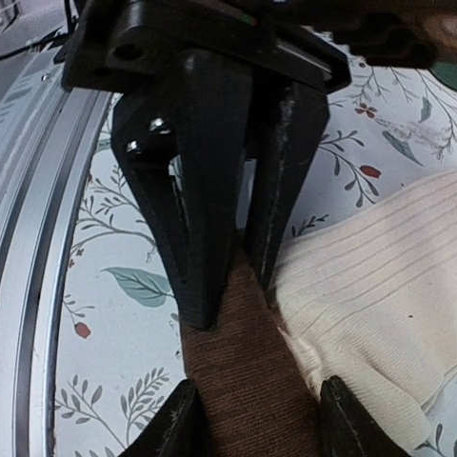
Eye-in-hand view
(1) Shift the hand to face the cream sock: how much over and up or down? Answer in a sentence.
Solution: Aligning the claw with the cream sock in the gripper's frame takes 2.0 inches right and 0.5 inches up.
